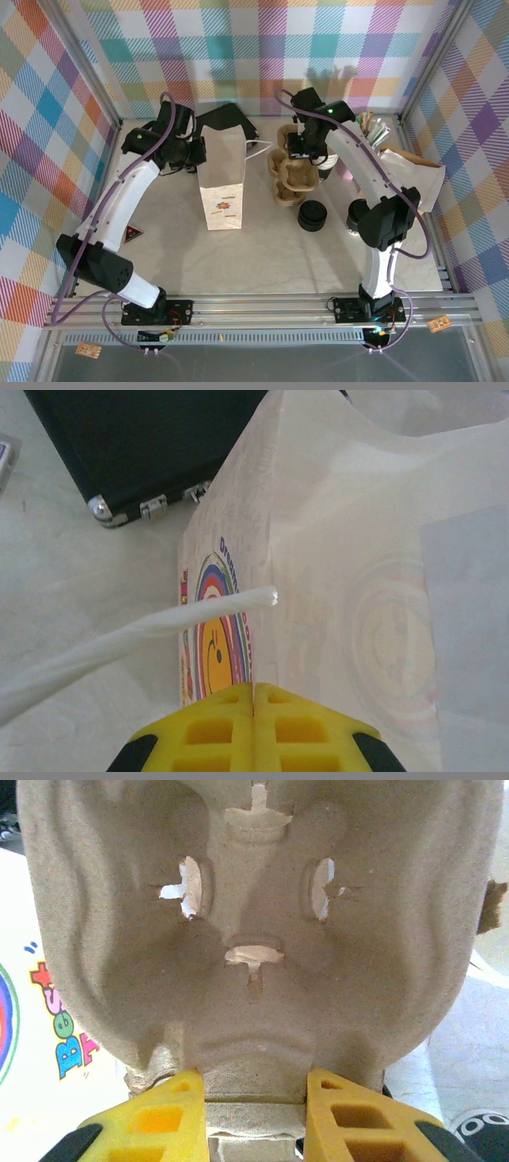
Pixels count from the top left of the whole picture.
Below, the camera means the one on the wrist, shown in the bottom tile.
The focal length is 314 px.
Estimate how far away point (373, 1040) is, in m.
0.089
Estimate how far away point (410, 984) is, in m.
0.084
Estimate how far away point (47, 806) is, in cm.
6.7
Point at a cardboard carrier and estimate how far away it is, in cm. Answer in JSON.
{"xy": [254, 931], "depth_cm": 11.6}
